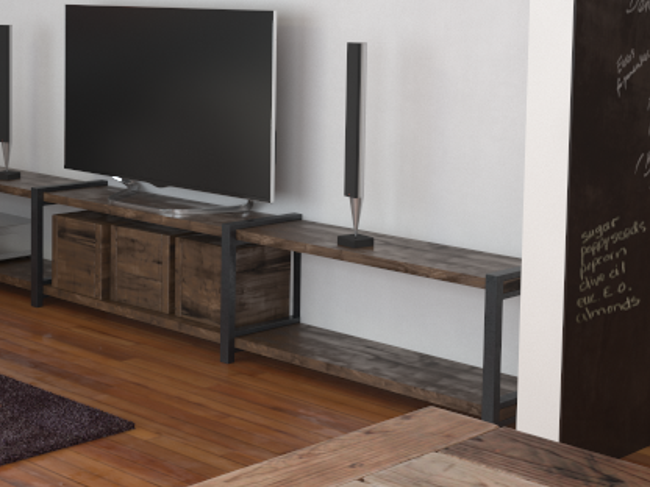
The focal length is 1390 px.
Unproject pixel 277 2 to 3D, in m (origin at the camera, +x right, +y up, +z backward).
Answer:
(-0.18, 0.91, -5.18)

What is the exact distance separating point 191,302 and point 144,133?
72 centimetres

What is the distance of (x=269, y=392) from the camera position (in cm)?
472

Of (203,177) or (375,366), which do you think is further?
(203,177)

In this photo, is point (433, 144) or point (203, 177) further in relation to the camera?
point (203, 177)

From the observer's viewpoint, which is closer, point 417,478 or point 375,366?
point 417,478

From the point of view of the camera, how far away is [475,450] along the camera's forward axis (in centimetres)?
193

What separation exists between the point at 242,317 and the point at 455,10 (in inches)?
54.6

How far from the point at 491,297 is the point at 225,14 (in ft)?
5.20

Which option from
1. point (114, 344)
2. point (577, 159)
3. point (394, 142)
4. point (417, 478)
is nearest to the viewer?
point (417, 478)

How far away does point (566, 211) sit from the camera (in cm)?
382

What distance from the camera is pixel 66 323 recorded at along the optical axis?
5.54 metres

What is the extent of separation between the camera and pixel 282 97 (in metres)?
5.22

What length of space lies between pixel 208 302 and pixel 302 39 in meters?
1.04

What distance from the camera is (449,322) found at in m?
4.83

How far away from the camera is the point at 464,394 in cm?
445

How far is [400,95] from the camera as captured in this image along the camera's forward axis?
4.84 meters

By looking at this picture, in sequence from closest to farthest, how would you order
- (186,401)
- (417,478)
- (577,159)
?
(417,478), (577,159), (186,401)

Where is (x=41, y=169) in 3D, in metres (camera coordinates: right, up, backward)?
(-1.30, 0.34, -6.29)

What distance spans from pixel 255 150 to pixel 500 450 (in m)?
3.24

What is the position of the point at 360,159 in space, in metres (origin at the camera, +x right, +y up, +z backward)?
(0.12, 0.28, -4.67)

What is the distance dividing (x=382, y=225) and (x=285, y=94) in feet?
2.14

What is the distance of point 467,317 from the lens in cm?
477
